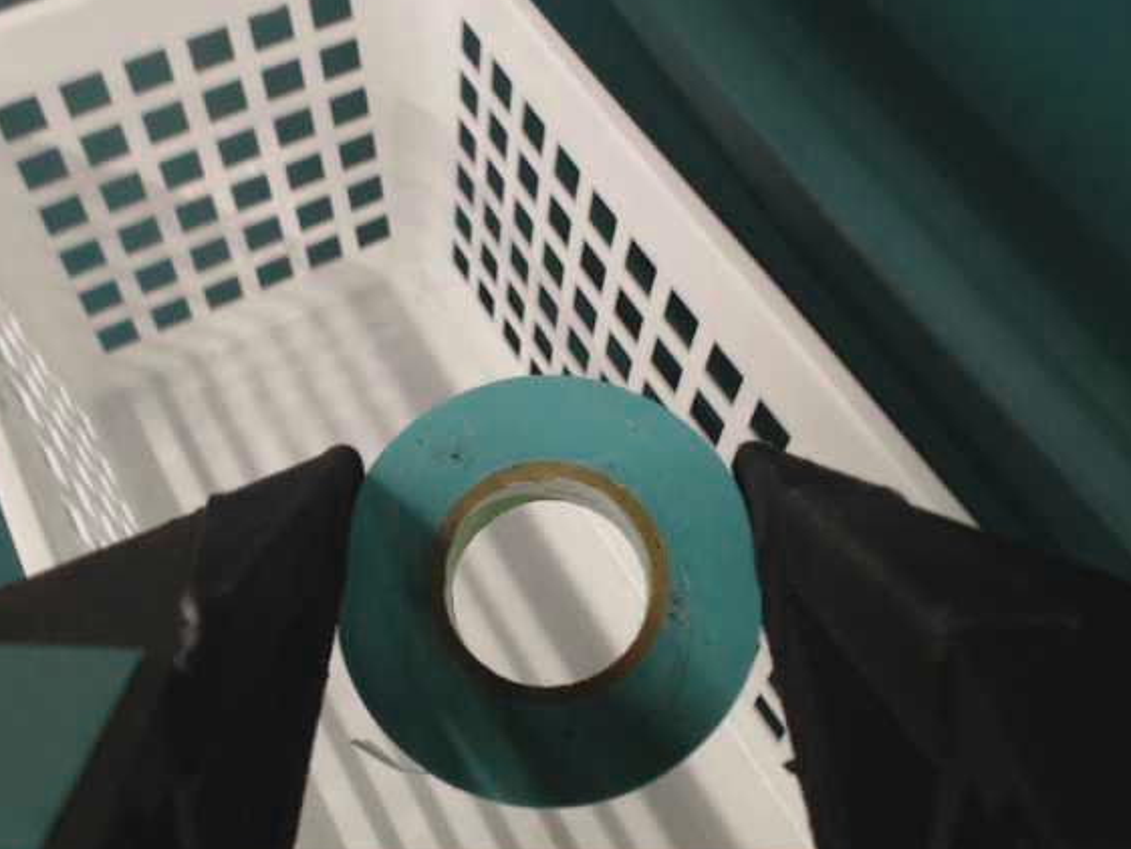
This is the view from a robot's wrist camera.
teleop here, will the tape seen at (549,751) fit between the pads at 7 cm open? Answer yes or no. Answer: yes
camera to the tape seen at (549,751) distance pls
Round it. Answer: 14 cm or so.
